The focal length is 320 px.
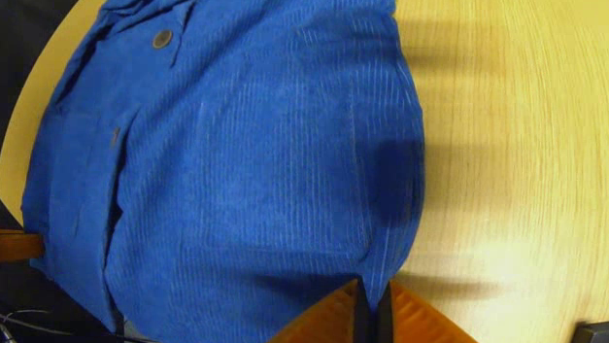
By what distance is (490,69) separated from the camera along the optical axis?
0.150 m

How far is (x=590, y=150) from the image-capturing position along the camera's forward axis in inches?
4.59

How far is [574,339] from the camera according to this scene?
0.089 meters

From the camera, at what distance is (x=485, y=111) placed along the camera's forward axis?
14.5 centimetres

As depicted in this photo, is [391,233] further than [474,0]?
No

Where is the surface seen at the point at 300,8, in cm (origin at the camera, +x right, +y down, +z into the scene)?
(-0.8, -12.8, 19.1)

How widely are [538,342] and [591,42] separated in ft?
0.745

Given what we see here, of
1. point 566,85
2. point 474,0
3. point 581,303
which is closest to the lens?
point 581,303

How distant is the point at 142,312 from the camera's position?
15.3cm

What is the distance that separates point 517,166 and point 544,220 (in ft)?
0.115

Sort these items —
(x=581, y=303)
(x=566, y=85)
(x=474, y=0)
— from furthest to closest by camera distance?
1. (x=474, y=0)
2. (x=566, y=85)
3. (x=581, y=303)

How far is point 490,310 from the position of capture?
0.116 meters

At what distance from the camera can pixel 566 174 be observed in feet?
0.392

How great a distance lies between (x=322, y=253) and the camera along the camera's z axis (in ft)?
0.447

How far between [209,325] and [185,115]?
142 millimetres

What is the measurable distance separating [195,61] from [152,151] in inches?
3.01

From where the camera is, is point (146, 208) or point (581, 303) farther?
point (146, 208)

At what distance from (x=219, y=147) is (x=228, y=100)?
0.114 feet

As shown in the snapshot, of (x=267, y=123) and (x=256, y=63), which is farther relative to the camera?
(x=256, y=63)

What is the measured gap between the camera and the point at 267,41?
7.51 inches

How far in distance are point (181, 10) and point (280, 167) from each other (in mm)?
209

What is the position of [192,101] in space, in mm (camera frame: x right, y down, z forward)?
(-76, -51, 194)

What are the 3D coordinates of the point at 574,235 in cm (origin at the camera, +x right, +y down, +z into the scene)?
(13.3, 3.9, 11.0)
